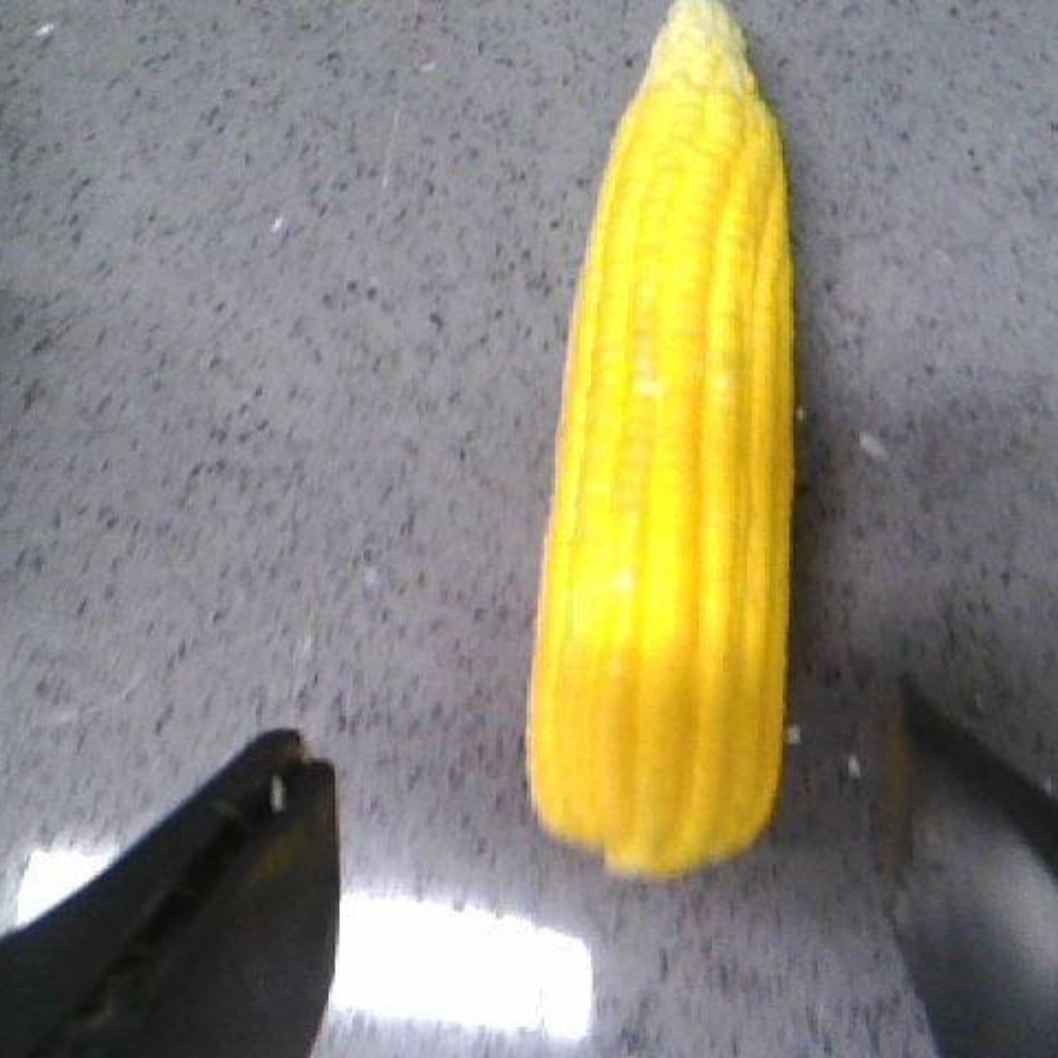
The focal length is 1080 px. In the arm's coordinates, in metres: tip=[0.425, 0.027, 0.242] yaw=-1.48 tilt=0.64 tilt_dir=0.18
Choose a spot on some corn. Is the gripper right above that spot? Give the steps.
Corn: at (662, 607)
Going straight down, the gripper lands at: (637, 804)
Gap right in the image ≈ 0.006 m
Gap up in the image ≈ 0.035 m
Image right, in the arm's axes = (cos(yaw), sin(yaw)) = (cos(-1.48), sin(-1.48)) = (0.091, -0.996)
Image up, in the arm's axes = (-sin(yaw), cos(yaw)) = (0.996, 0.091)
Move = gap right * image right + gap up * image up = 0.006 * (0.091, -0.996) + 0.035 * (0.996, 0.091) = (0.035, -0.003) m
New position = tip + move = (0.425, 0.027) + (0.035, -0.003) = (0.460, 0.024) m
Length of the move = sqrt(0.035^2 + (-0.003)^2) = 0.035 m
Lined up (within 0.02 m)? 0.035 >= 0.02, so no
